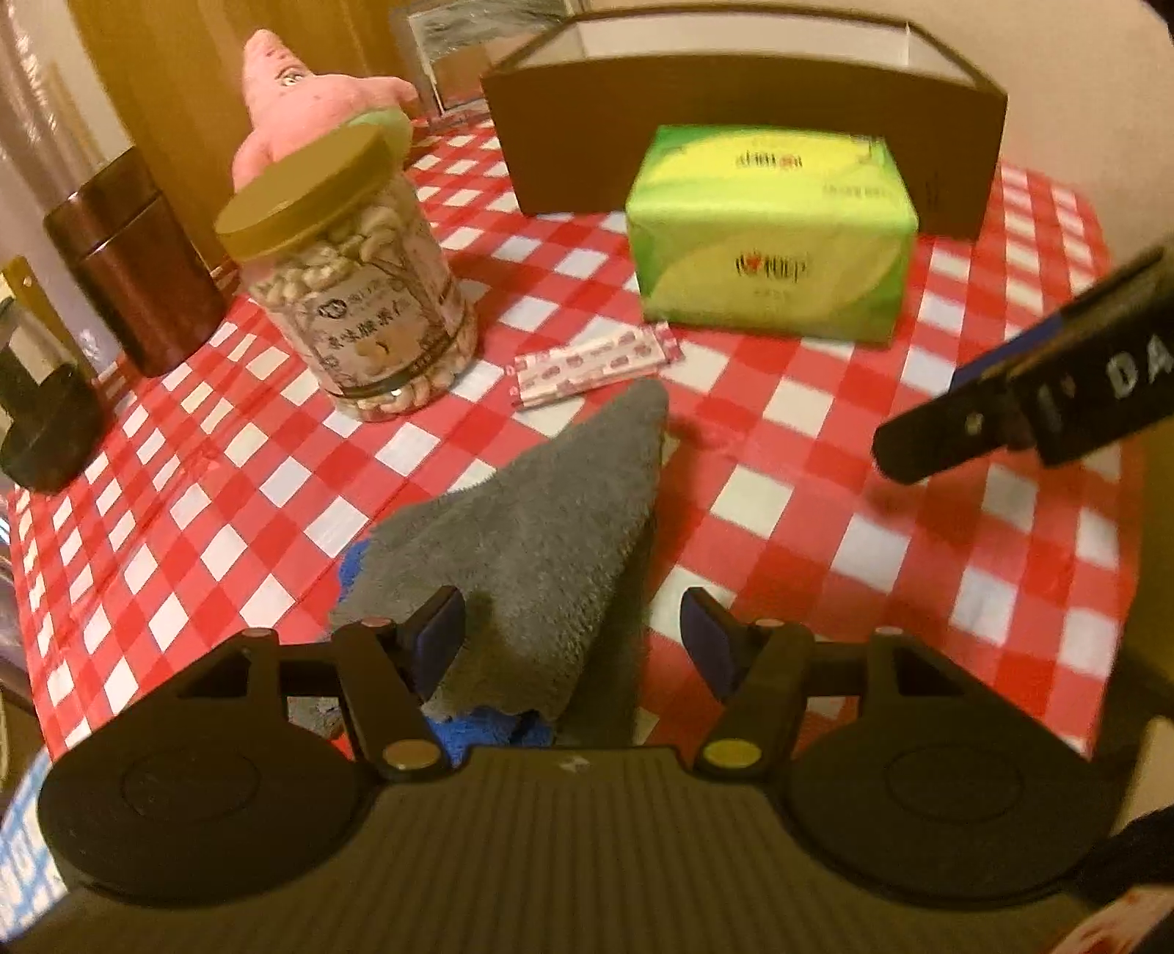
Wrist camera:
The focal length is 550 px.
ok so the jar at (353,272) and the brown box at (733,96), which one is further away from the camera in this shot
The brown box
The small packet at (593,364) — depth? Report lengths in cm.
27.0 centimetres
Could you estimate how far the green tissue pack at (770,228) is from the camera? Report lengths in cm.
20.9 centimetres
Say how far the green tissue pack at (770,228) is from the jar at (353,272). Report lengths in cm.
18.3 centimetres
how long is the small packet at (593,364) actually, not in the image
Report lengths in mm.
84 millimetres
